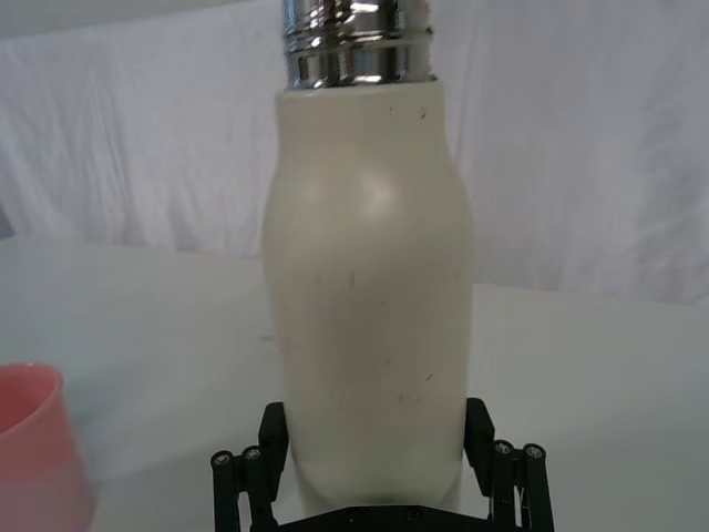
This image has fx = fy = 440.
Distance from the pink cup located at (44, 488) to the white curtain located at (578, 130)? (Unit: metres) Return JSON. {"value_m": 0.505}
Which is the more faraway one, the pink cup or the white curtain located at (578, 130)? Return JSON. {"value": "white curtain"}
